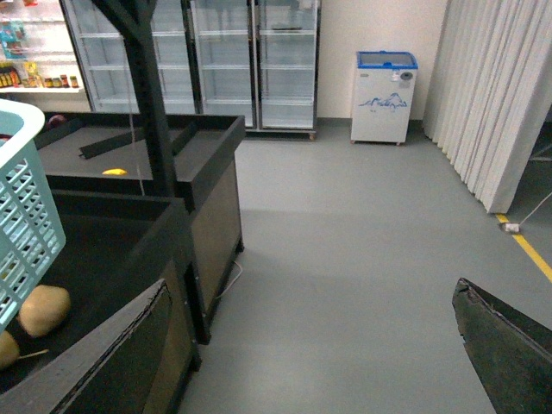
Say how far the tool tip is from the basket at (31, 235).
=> 14.7 in.
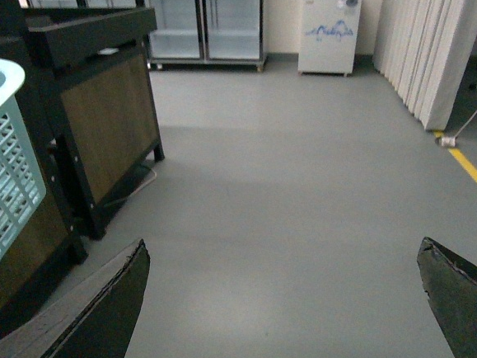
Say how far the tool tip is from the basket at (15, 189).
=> 17.3 in.
